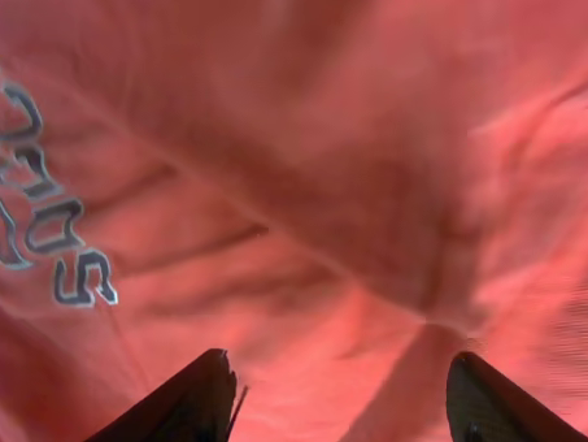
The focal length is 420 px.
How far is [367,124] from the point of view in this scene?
0.132m

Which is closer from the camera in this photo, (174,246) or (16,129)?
(174,246)

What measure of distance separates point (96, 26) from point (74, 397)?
0.200 metres

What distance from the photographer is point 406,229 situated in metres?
0.134

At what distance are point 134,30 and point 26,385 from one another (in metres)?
0.216

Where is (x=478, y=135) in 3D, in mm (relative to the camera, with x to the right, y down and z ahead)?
(53, -24, 116)

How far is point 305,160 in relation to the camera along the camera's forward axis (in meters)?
0.147

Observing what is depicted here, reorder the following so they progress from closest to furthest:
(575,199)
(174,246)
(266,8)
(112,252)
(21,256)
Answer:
(575,199) < (266,8) < (174,246) < (112,252) < (21,256)

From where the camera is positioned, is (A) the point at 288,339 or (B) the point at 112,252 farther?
(B) the point at 112,252

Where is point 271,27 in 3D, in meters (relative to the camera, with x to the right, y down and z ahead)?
(-0.007, -0.065, 0.142)

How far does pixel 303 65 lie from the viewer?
0.456ft

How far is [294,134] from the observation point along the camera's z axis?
0.147 metres

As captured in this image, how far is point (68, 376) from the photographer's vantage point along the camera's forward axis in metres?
0.256

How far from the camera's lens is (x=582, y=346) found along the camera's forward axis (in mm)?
114

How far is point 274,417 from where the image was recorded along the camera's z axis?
18.5cm

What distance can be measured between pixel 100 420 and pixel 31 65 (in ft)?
0.626

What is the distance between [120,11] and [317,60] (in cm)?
9.2

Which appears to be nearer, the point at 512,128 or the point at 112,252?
the point at 512,128

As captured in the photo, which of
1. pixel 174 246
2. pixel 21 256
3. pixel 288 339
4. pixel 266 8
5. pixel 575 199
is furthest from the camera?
pixel 21 256

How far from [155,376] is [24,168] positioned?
12.9 cm

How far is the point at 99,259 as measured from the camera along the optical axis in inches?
8.71

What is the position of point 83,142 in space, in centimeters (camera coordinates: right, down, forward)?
(-9.7, -3.7, 20.6)

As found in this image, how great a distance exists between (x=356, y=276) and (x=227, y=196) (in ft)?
0.196
